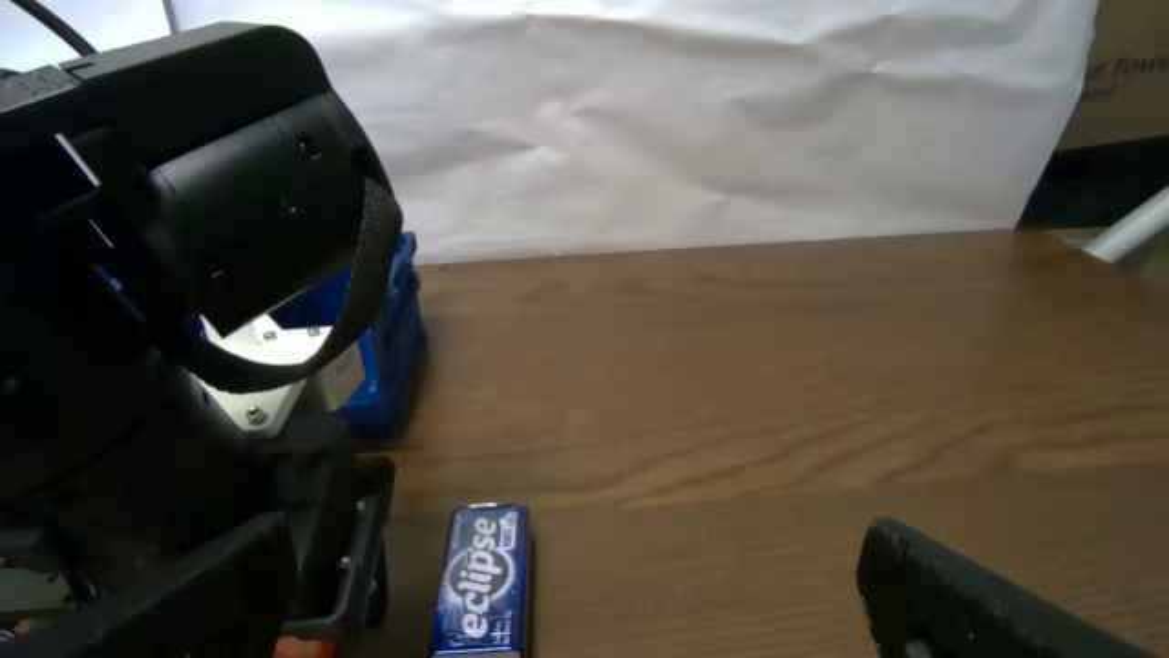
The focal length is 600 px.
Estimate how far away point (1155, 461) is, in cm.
33.7
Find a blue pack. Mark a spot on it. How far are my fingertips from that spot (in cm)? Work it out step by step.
Where the fingertips would meet: at (582, 518), depth: about 9.9 cm
Blue pack: at (484, 587), depth: about 25.6 cm
Ahead = object depth - fingertip depth = 25.6 - 9.9 = 15.7 cm
Right of the fingertips: about -4.1 cm
Down from the fingertips: about 7.8 cm
Straight-line distance = sqrt(ahead^2 + right^2 + down^2) = sqrt(15.7^2 + (-4.1)^2 + 7.8^2) = 18.0 cm
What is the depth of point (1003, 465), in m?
0.339
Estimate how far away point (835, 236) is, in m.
0.634
